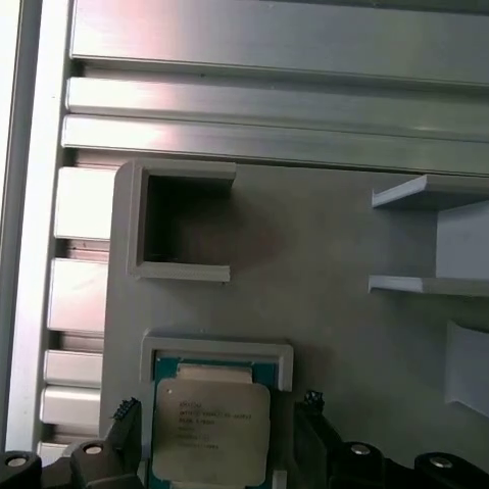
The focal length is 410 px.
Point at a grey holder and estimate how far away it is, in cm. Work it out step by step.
Position in the image: (478, 216)
Edges: (444, 294), (448, 178)
Size in pixels = √((448 - 444)² + (294 - 178)²) = 116 px
True size ≈ 3.8 cm
Depth = focal length · true size / size in pixels = 410 · 3.8 / 116 = 13.4 cm
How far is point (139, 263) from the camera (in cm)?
12.9
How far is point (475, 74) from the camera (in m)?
0.174
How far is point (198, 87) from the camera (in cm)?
17.7
